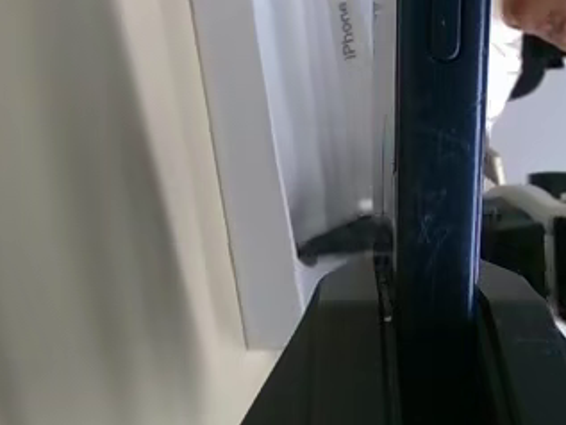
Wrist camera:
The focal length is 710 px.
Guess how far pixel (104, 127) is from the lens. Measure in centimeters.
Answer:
15.8
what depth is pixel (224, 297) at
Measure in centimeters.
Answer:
20.4
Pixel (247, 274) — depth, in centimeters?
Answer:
21.9
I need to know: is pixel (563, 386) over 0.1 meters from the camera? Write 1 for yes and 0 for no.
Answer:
0
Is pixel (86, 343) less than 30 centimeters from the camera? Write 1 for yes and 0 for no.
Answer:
1
